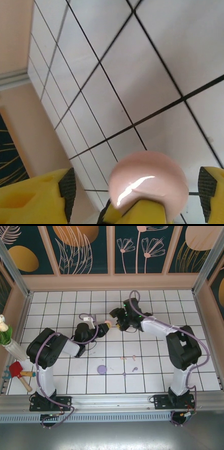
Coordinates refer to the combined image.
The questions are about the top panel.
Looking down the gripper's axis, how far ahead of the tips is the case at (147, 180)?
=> 0.013 m
